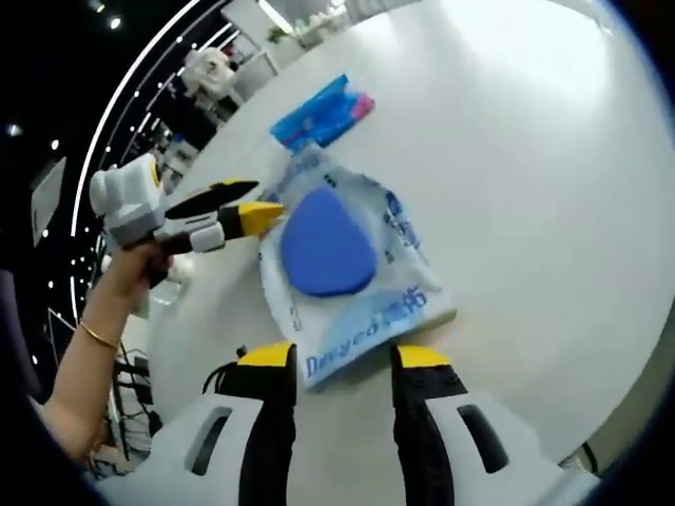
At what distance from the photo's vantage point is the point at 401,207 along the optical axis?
0.153 meters

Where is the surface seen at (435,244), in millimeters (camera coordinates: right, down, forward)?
(61, -3, 138)

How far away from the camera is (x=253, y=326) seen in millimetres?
198

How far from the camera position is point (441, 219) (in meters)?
0.142

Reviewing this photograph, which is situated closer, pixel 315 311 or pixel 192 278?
pixel 315 311

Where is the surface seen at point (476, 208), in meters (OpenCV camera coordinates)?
(0.090, -0.027, 0.130)

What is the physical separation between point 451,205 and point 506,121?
0.357ft

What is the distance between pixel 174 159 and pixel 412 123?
394.7 cm

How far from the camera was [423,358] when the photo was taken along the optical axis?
0.088 meters

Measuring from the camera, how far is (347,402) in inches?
4.92

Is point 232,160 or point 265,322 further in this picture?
point 232,160

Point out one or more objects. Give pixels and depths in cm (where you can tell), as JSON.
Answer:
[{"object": "table", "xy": [548, 179]}, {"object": "bracelet", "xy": [97, 336]}, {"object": "blue packet", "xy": [316, 114], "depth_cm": 25.3}, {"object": "wipes pack", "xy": [396, 269], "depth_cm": 13.4}]

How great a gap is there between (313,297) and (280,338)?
0.174ft

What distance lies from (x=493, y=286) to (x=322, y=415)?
14.4 centimetres

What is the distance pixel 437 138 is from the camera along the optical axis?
0.169 meters

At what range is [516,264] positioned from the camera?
0.341ft

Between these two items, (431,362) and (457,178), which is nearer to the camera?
(431,362)

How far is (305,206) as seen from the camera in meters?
0.203
